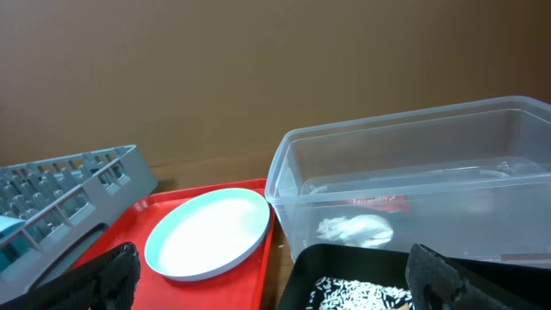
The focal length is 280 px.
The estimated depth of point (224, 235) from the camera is 15.8 in.
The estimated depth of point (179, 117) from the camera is 25.9 in.
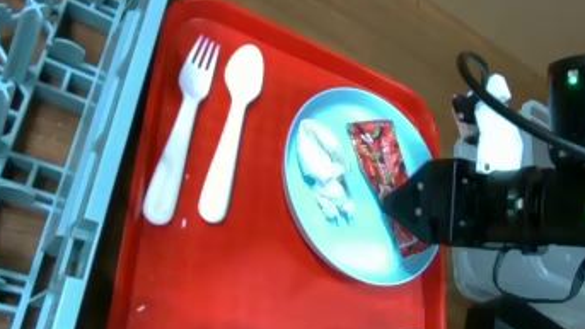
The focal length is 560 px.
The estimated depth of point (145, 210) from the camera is 15.2 in.
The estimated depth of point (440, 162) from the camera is 16.7 in.
